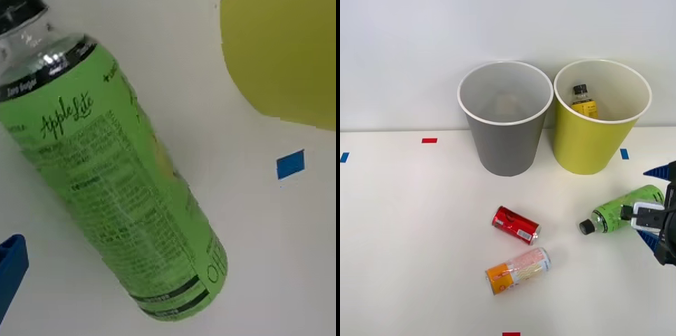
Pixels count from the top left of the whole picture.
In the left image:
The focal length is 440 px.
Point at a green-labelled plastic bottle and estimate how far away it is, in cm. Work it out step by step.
Position in the image: (107, 182)
Edge pixels: (42, 177), (146, 115)
Size in pixels = √((146 - 42)² + (177 - 115)²) = 121 px
True size ≈ 5.9 cm
Depth = focal length × true size / size in pixels = 440 × 5.9 / 121 = 21.5 cm
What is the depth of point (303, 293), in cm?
42.1
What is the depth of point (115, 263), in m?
0.235
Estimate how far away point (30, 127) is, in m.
0.193
